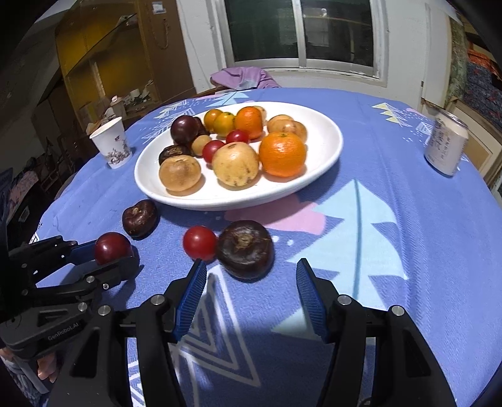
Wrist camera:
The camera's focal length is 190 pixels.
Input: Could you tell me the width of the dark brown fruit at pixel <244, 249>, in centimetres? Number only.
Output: 4.3
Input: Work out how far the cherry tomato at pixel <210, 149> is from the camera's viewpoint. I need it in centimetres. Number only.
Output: 20.4
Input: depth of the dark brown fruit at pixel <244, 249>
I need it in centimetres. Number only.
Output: 12.7
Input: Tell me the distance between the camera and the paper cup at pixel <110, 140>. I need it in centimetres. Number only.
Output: 25.5
